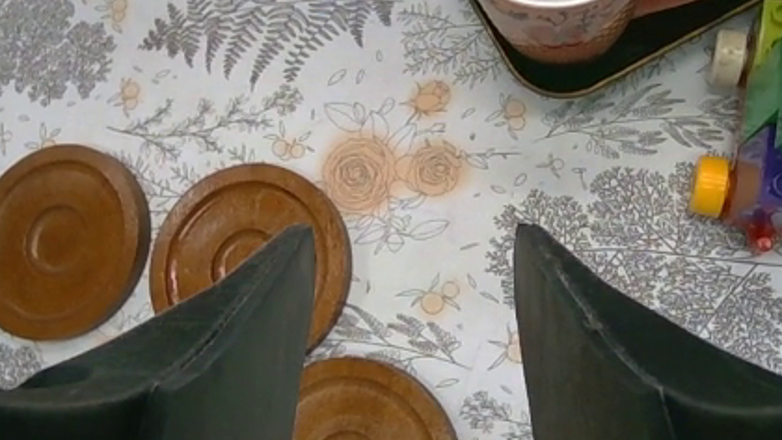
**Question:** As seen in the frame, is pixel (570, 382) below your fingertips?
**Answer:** Yes.

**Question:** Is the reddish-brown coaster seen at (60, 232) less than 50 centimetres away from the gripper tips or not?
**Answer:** yes

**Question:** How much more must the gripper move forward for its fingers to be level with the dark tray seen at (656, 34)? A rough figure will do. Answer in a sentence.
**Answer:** Looking down the gripper's axis, the fingertips are behind the dark tray seen at (656, 34) by 18 centimetres.

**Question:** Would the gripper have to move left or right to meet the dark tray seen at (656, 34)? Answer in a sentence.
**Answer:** The lateral correction needed for the dark tray seen at (656, 34) is to the right.

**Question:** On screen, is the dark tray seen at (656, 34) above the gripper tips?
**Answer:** Yes.

